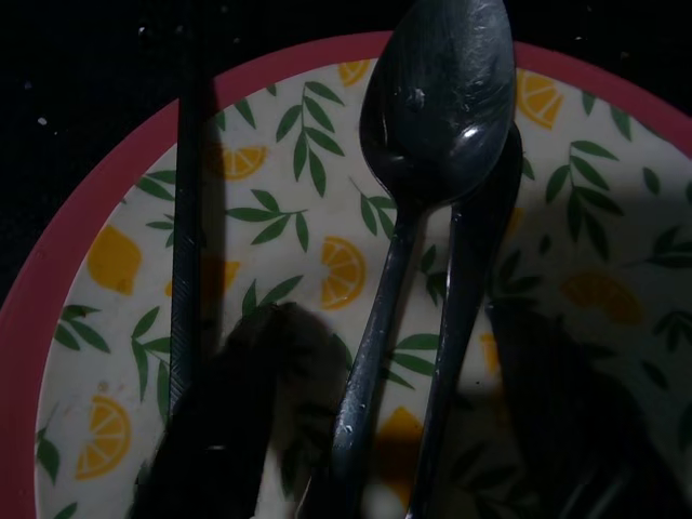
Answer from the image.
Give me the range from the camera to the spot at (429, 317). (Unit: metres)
0.116 metres
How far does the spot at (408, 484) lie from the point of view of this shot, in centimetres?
10.3 centimetres
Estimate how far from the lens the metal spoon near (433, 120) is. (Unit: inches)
4.7 inches
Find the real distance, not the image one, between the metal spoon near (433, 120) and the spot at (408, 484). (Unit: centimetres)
9.4 centimetres
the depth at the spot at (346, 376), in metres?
0.111 metres
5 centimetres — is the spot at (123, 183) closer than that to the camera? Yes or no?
no
